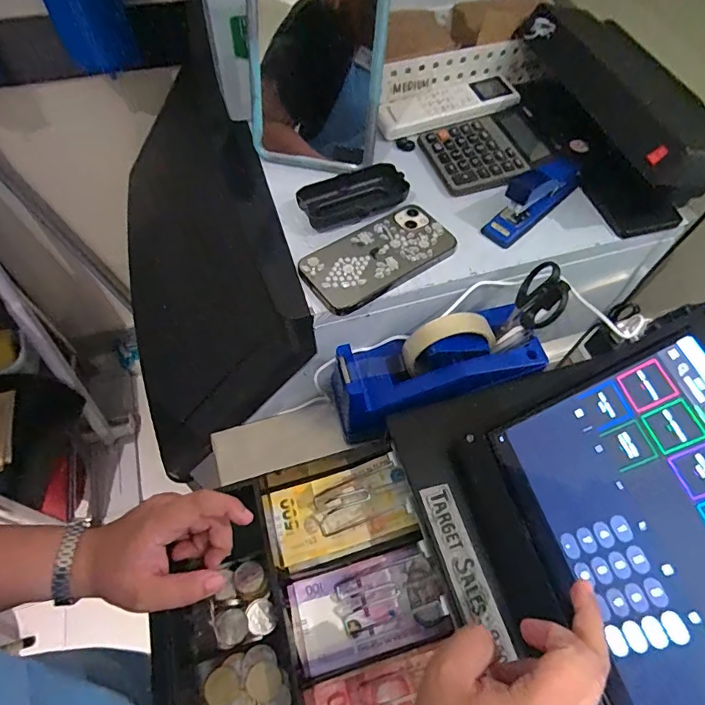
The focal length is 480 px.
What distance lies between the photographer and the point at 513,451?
1.191ft

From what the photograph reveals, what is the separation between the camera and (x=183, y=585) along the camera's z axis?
324 mm

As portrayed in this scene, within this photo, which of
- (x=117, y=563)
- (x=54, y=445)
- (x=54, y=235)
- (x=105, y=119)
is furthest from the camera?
(x=54, y=445)

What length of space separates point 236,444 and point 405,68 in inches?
18.66

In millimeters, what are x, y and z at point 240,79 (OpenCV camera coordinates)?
(-124, -305, 532)

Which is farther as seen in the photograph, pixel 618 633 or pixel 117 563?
pixel 117 563

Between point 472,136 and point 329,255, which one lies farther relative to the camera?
point 472,136

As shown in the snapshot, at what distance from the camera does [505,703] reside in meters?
0.234

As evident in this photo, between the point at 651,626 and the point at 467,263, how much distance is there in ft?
1.026

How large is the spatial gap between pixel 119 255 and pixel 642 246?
1.323 m

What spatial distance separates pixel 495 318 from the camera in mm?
490

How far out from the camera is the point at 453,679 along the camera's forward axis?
249mm

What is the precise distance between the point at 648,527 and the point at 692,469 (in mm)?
45

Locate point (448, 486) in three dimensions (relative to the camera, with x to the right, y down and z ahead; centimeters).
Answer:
(7.9, 10.9, 39.0)

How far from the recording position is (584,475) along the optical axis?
32.7 cm

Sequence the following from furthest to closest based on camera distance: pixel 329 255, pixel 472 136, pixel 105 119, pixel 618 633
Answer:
pixel 105 119 > pixel 472 136 > pixel 329 255 > pixel 618 633

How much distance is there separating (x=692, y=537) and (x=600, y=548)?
5.3 centimetres

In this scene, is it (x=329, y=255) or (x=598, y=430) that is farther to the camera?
(x=329, y=255)

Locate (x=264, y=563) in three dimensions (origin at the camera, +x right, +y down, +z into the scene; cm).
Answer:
(-7.4, 17.6, 39.9)

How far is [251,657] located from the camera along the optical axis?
37.2 centimetres

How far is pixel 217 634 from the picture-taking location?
368 millimetres

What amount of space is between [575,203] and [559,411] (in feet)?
0.931

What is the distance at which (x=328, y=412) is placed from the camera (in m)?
0.565
